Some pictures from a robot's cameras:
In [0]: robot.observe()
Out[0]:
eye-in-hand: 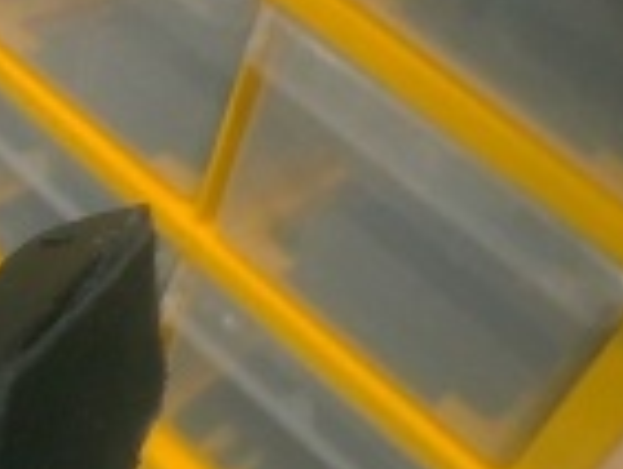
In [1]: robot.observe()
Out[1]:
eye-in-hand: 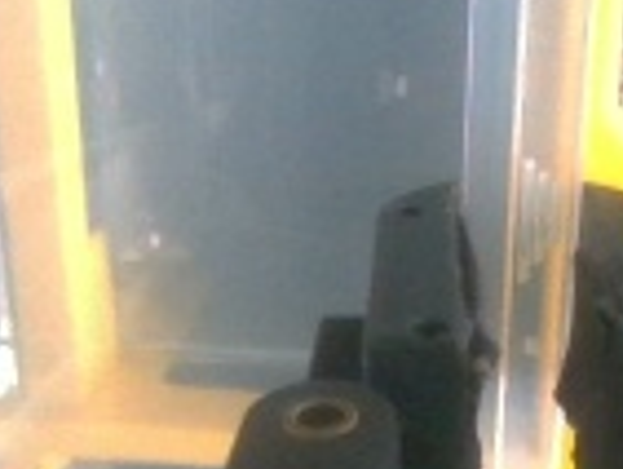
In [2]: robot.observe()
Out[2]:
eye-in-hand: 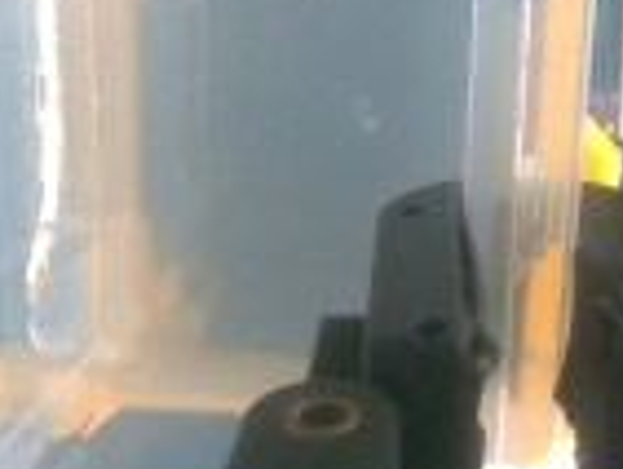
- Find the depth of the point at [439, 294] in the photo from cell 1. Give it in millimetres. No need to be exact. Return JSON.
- {"answer_mm": 85}
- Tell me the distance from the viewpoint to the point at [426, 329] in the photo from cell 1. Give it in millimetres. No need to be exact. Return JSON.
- {"answer_mm": 81}
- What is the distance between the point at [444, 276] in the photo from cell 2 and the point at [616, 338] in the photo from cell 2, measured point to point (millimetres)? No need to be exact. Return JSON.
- {"answer_mm": 17}
